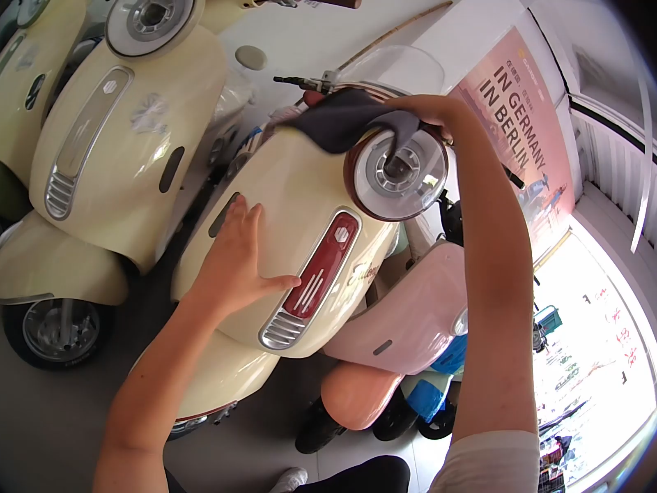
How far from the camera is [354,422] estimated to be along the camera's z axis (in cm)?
66.8

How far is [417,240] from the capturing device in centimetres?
140.3

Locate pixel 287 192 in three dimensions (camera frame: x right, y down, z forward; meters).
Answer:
(-0.076, -0.101, 0.463)

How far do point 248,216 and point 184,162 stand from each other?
0.650 ft

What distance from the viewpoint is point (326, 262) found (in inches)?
16.48

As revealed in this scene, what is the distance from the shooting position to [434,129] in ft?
1.049

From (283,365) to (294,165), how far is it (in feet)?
2.711

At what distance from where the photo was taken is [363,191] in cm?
51.8

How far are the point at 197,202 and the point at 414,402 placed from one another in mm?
1351

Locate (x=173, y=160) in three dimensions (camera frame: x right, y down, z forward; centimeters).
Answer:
(-27.0, -15.4, 36.7)

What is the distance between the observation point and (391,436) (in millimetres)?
981

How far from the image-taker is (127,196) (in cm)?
34.0

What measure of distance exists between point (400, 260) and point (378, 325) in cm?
70.5

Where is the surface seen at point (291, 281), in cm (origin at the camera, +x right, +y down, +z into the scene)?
(-5.3, 5.0, 35.7)

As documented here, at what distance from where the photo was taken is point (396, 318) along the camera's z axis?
743 millimetres

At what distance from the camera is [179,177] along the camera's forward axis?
15.99 inches
